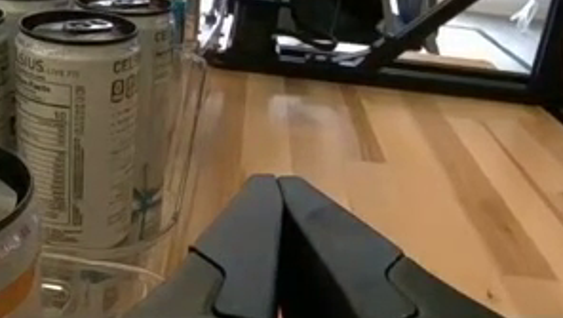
- Pick the nearer of pixel [415, 195] and pixel [40, 147].
= pixel [40, 147]
- How far is it from pixel [432, 98] over to pixel [415, 195]? In cm, please. Digits only.
= 19.9
- Which one's further back, pixel [537, 155] or pixel [432, 98]?
= pixel [432, 98]
- Is pixel [151, 33] nearer than 55 cm to the camera or not? Answer yes or no.
= yes
- please estimate depth for pixel [427, 80]
In cm, please. Digits only.
= 65.1
- What's the depth of pixel [111, 145] in this frame? In cm, please. Digits only.
= 28.8
